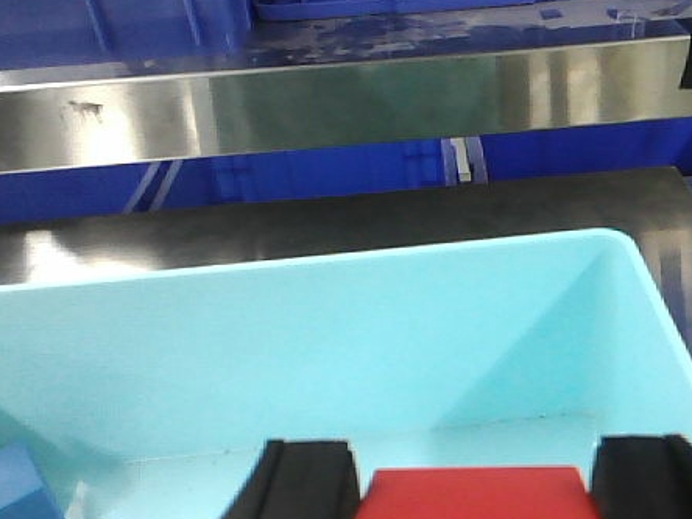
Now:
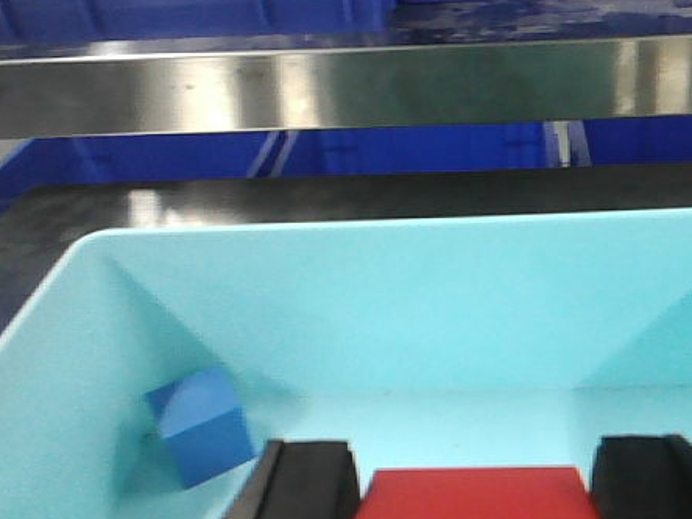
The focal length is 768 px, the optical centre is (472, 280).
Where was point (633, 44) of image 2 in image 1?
[492, 59]
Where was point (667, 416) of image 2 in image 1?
[527, 452]
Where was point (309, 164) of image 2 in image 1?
[198, 190]
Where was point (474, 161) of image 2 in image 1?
[375, 177]
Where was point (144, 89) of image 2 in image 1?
out of view
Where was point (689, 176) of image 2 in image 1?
[562, 191]
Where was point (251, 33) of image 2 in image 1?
[88, 61]
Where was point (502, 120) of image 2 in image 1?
[365, 143]
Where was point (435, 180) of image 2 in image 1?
[301, 207]
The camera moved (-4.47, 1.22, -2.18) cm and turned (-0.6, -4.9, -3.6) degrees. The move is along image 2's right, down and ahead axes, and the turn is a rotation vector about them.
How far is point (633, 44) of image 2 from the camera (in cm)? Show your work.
Same point in image 1: (492, 59)
Lens distortion: small
Without the rotation = (492, 59) rotated by (0.6, 4.9, 3.6) degrees = (572, 53)
Disparity in x = 572 - 633 = -61 px
Pixels from centre = 572 - 472 = 100 px
Depth = (focal length × move right - pixels from centre × move ahead) / disparity = (768 × (-4.47) - 100 × (-2.18)) / (-61) = (-3432.96 - (-218)) / (-61) = -3214.96 / (-61) = 52.7 cm
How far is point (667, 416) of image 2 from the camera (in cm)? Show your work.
Same point in image 1: (527, 452)
Lens distortion: small
Without the rotation = (527, 452) rotated by (0.6, 4.9, 3.6) degrees = (583, 450)
Disparity in x = 583 - 667 = -84 px
Pixels from centre = 583 - 472 = 111 px
Depth = (focal length × move right - pixels from centre × move ahead) / disparity = (768 × (-4.47) - 111 × (-2.18)) / (-84) = (-3432.96 - (-241.98)) / (-84) = -3190.98 / (-84) = 38.0 cm
